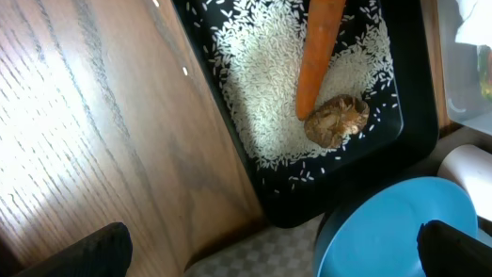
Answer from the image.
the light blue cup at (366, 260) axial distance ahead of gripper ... 19.4 centimeters
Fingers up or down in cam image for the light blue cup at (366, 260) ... down
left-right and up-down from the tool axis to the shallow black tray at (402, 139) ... right 13.6 centimeters, down 8.2 centimeters
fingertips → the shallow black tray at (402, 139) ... 27.3 centimeters
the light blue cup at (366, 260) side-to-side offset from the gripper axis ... right 11.1 centimeters
